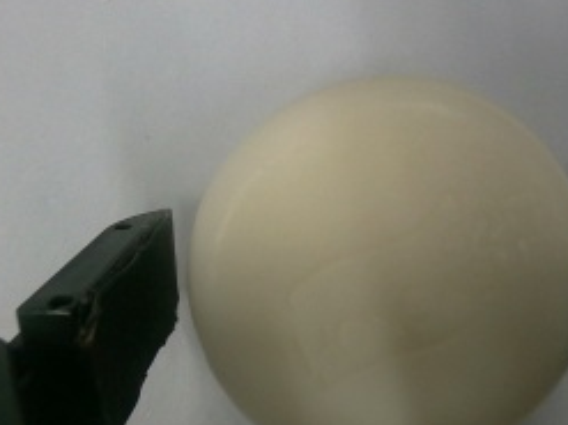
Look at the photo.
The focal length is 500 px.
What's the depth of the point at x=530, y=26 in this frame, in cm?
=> Approx. 11cm
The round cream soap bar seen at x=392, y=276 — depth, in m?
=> Approx. 0.07m
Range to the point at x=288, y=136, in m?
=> Approx. 0.08m
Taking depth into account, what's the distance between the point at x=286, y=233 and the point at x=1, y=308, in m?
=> Approx. 0.08m
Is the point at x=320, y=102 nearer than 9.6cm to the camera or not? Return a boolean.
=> True
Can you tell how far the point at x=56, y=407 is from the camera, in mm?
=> Approx. 64mm
